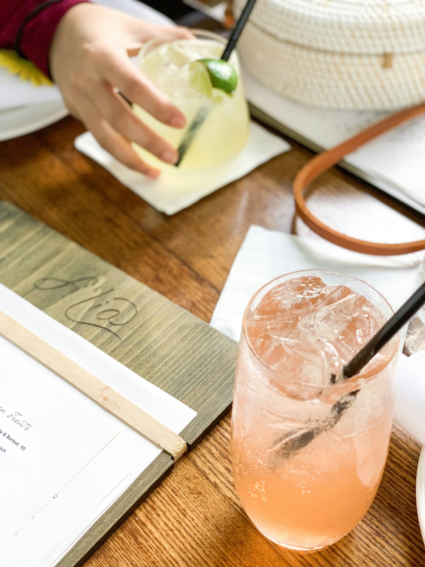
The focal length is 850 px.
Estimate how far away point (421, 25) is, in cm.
64.4
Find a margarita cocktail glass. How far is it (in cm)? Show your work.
Location: (194, 102)
Edge pixels: (173, 42), (218, 163)
Apparent size = sqrt((218 - 173)^2 + (163 - 42)^2) = 129 px
True size ≈ 10.0 cm
Depth = focal length * true size / apparent size = 850 * 10.0 / 129 = 65.9 cm
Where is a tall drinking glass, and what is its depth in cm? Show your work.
Location: (311, 408)
Edge pixels: (302, 549), (320, 272)
Apparent size = sqrt((320 - 302)^2 + (549 - 272)^2) = 278 px
True size ≈ 14.7 cm
Depth = focal length * true size / apparent size = 850 * 14.7 / 278 = 44.9 cm
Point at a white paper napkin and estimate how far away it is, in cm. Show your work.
Location: (187, 181)
Edge pixels: (80, 151), (289, 147)
Apparent size = sqrt((289 - 80)^2 + (151 - 147)^2) = 209 px
True size ≈ 16.8 cm
Depth = focal length * true size / apparent size = 850 * 16.8 / 209 = 68.3 cm
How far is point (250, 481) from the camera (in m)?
0.463
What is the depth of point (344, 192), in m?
0.669
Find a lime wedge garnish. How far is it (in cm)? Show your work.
Location: (213, 78)
Edge pixels: (189, 68), (236, 88)
Apparent size = sqrt((236 - 189)^2 + (88 - 68)^2) = 51 px
True size ≈ 3.7 cm
Depth = focal length * true size / apparent size = 850 * 3.7 / 51 = 61.7 cm
